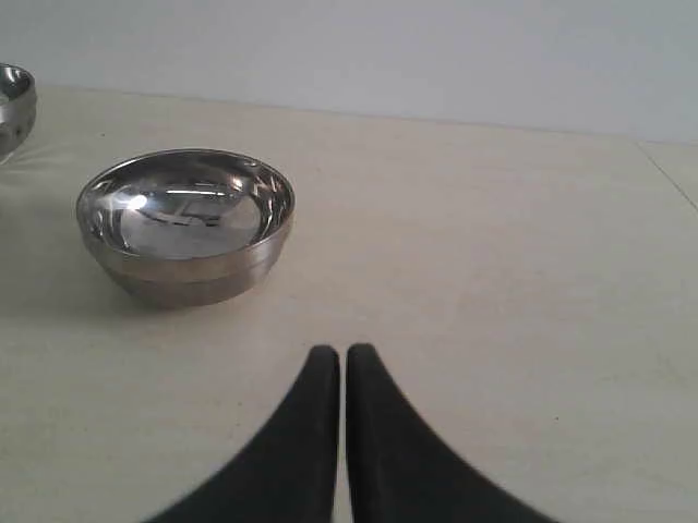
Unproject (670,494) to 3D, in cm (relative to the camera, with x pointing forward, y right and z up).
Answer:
(28.1, 16.8, -13.3)

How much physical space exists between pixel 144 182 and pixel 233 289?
122mm

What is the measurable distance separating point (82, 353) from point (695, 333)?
41.2 centimetres

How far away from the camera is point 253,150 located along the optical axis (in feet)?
1.850

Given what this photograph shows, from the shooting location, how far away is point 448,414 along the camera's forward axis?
310mm

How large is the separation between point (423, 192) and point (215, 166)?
209mm

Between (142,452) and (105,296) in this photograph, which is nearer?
(142,452)

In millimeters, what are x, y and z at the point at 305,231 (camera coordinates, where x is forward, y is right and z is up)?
(452, -35, 7)

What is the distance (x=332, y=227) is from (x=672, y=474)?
0.287 m

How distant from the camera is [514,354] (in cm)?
35.5

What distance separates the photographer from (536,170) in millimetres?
586

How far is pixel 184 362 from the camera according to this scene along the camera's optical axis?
1.069ft

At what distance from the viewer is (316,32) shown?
0.611m

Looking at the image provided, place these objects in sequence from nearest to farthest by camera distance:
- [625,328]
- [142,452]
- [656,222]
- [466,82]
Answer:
[142,452]
[625,328]
[656,222]
[466,82]

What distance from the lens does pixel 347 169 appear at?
54.9 cm

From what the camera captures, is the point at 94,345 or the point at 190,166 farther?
the point at 190,166

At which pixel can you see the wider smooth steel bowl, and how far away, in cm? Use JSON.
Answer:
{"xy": [187, 223], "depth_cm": 42.7}

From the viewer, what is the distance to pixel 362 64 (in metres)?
0.634
